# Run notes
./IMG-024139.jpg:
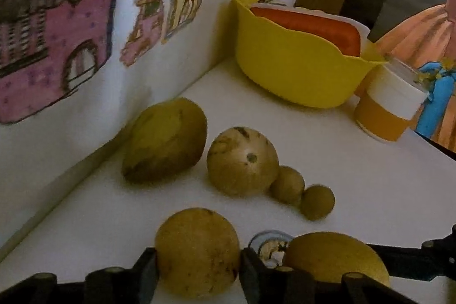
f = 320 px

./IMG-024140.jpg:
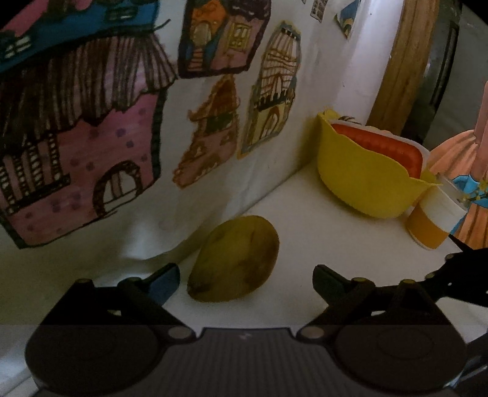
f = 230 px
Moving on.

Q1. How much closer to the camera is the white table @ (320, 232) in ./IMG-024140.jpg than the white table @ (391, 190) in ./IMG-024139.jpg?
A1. 0.060 meters.

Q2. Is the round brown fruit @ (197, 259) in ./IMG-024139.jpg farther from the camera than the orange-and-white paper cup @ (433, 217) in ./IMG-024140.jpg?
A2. No.

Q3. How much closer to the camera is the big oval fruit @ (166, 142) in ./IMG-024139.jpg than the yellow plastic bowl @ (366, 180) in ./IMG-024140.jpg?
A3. 0.044 meters.

